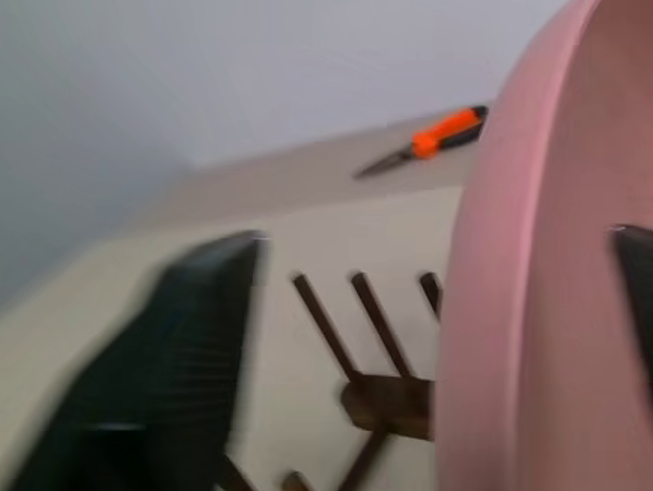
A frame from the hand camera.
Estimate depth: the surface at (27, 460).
65 millimeters from the camera.
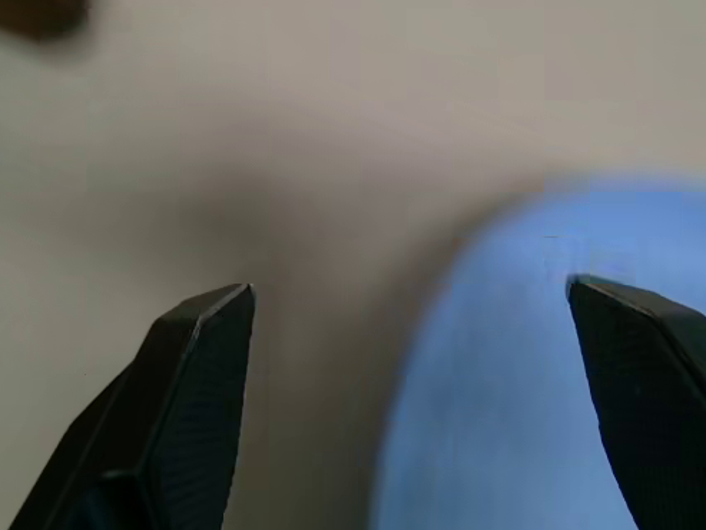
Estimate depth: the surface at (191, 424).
68 millimeters from the camera.
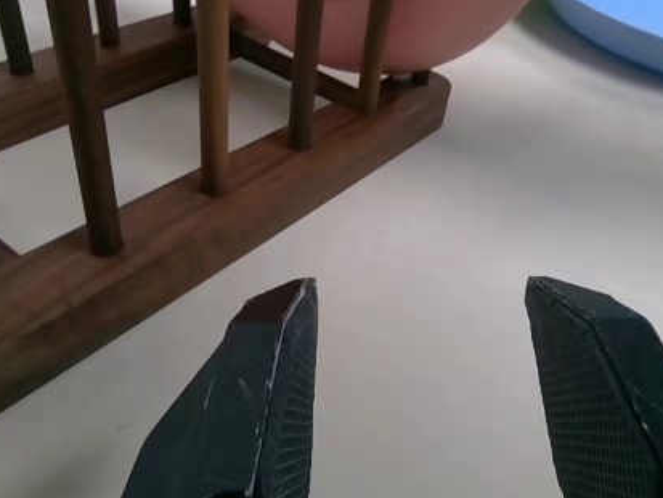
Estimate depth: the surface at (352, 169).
233 millimeters from the camera.
